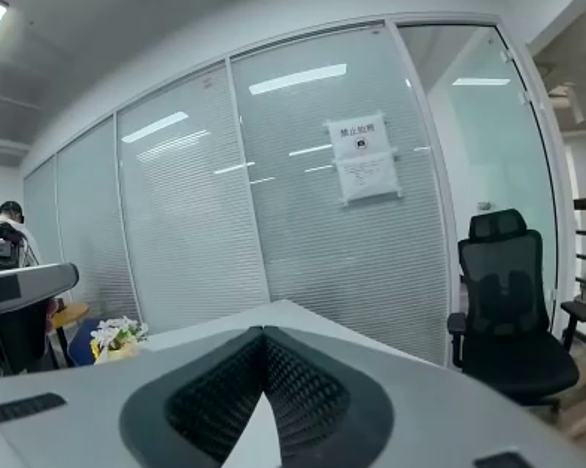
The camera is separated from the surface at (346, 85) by 49 in.
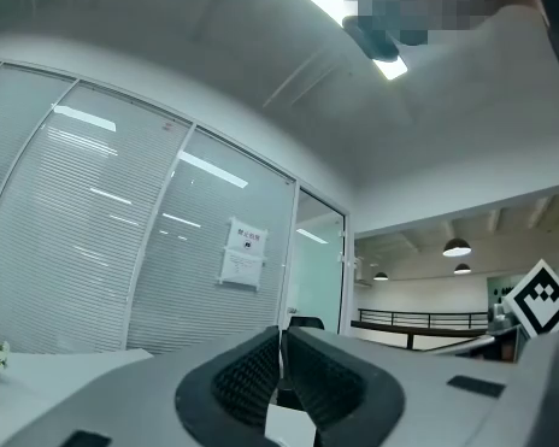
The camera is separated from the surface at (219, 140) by 61 in.
